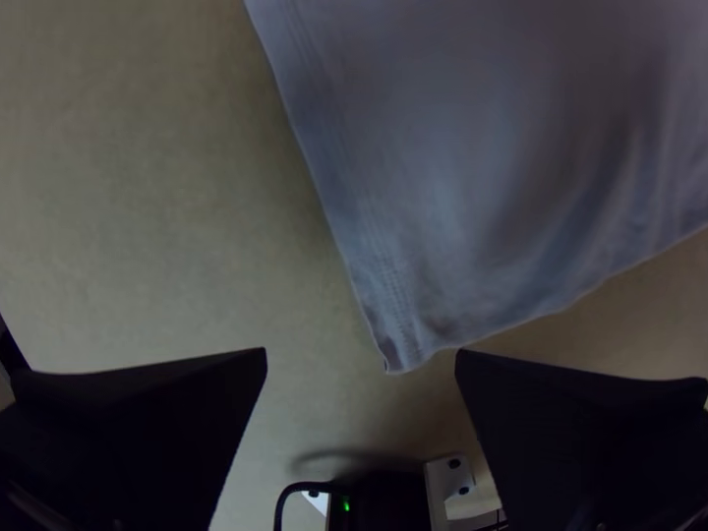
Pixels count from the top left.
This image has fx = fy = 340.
(1) From point (x=297, y=380), how far is the t-shirt at (x=412, y=334)?
Options: 2.4 inches | 1.2 inches | 4.8 inches | 9.6 inches
Solution: 2.4 inches
(2) Is point (x=515, y=369) at a shallower depth than point (x=649, y=201)?
Options: Yes | No
Solution: Yes
(3) In terms of distance to the camera, which is greater: point (x=297, y=380) or point (x=574, y=219)?
Options: point (x=574, y=219) | point (x=297, y=380)
Solution: point (x=297, y=380)
(4) Could you check if the t-shirt at (x=412, y=334) is closer to the camera than 10 inches?
Options: No | Yes
Solution: Yes
(5) What's the camera depth reading for point (x=612, y=276)?
Options: 5.5 inches | 3.1 inches
Solution: 5.5 inches
(6) Give me the depth of point (x=262, y=512).
Options: 15.6 inches | 8.4 inches
Solution: 8.4 inches
(7) What's the straight distance from point (x=400, y=152) over to point (x=574, y=219)?
Options: 4.8 inches | 3.4 inches | 1.6 inches | 2.3 inches
Solution: 3.4 inches
